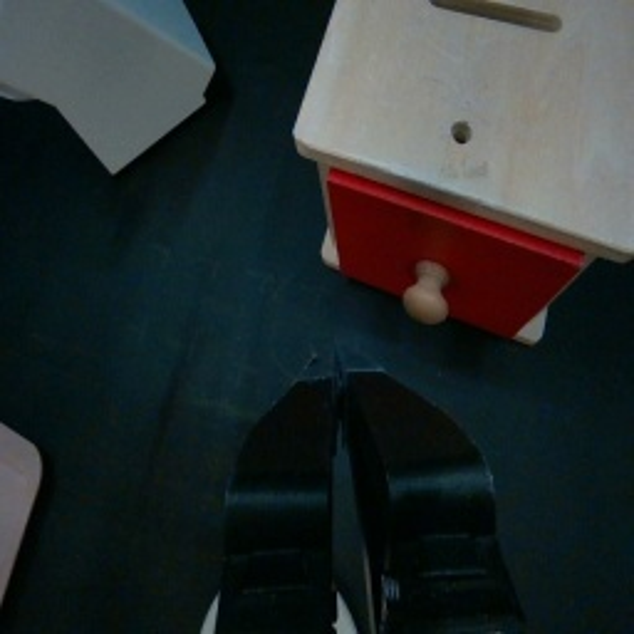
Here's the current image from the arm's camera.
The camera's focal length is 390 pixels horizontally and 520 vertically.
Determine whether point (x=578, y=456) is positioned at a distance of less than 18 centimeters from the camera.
no
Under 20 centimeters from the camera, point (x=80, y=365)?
no
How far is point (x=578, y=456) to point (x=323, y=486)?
21.9 centimeters
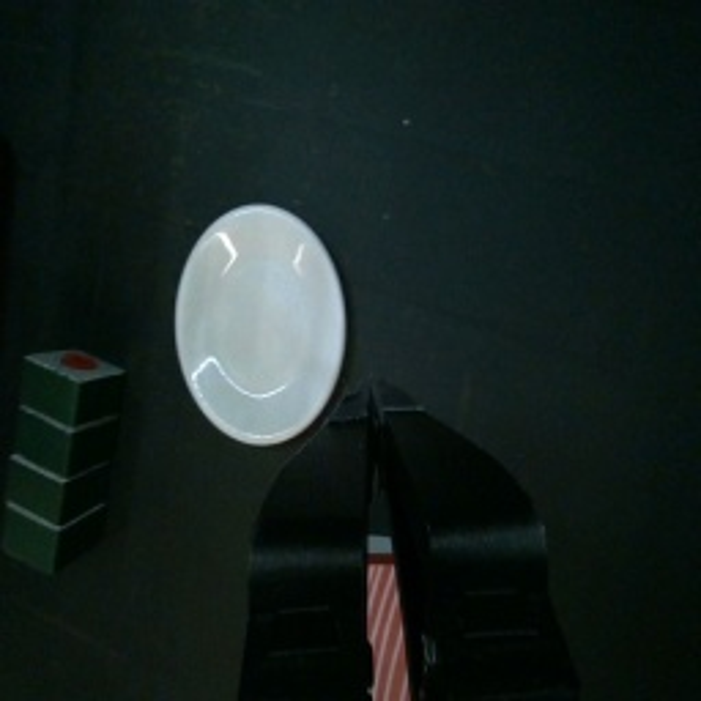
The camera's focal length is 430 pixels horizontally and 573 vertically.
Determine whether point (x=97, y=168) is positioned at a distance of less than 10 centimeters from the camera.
no
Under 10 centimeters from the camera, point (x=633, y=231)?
no
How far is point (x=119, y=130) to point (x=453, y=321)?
21.9 centimeters
